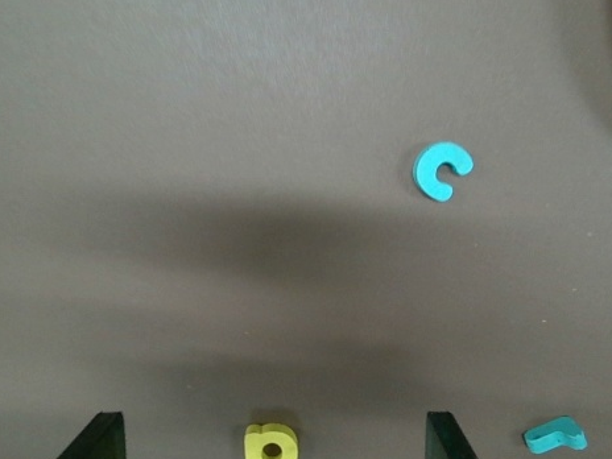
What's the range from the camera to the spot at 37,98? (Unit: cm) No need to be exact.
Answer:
21
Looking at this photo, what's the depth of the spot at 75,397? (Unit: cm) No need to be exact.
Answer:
24
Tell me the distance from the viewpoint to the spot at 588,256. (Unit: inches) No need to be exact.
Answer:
9
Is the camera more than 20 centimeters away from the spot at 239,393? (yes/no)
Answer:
Yes
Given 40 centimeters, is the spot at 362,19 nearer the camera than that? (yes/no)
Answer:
Yes
